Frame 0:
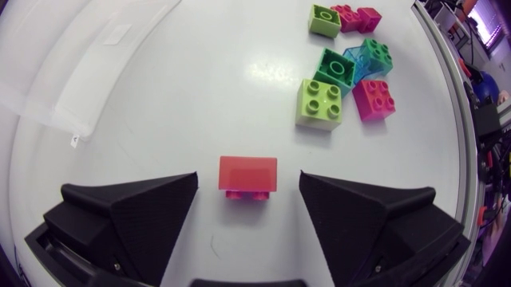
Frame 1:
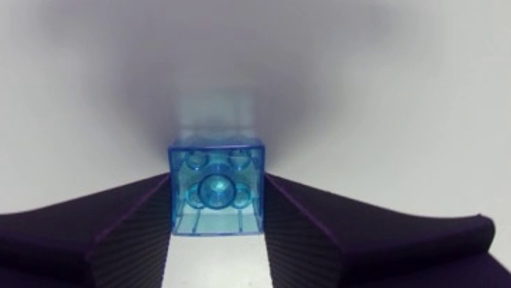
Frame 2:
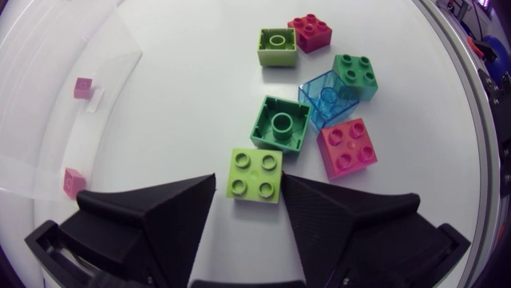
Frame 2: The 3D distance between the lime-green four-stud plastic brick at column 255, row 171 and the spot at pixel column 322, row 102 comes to 0.063 meters.
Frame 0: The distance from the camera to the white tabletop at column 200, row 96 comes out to 0.145 meters.
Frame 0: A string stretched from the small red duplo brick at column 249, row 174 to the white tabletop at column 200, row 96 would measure 0.082 meters.
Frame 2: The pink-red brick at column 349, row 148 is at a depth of 0.099 meters.
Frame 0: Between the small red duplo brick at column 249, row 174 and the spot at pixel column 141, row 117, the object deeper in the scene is the spot at pixel column 141, row 117.
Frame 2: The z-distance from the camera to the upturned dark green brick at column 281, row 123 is 0.119 meters.
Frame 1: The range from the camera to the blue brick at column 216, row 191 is 0.101 meters.
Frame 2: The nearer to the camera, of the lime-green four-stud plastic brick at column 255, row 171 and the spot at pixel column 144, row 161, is the lime-green four-stud plastic brick at column 255, row 171.
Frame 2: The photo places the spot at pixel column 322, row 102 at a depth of 0.113 meters.
